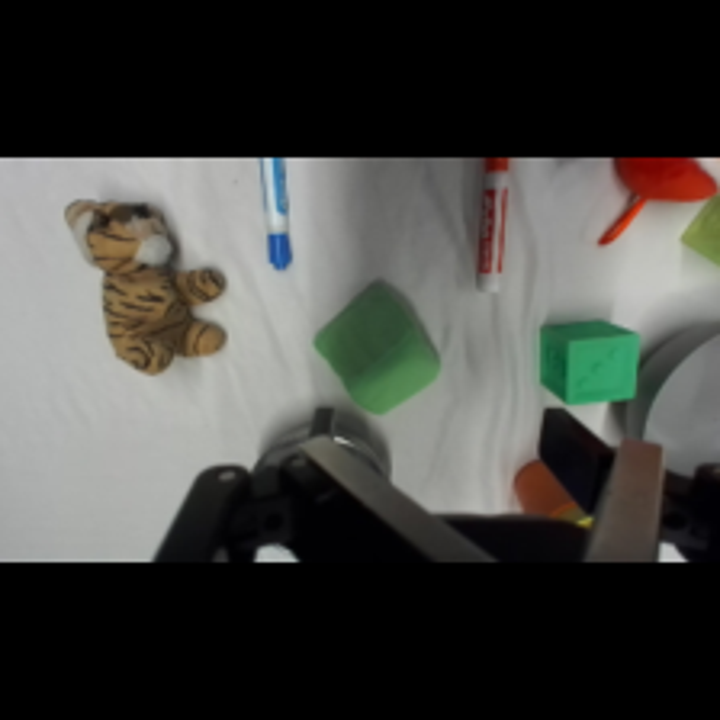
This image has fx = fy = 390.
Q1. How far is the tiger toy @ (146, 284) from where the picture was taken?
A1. 12 inches

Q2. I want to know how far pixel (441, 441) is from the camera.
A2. 15 inches

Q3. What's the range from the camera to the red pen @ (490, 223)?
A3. 12 inches

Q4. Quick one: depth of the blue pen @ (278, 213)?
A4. 12 inches

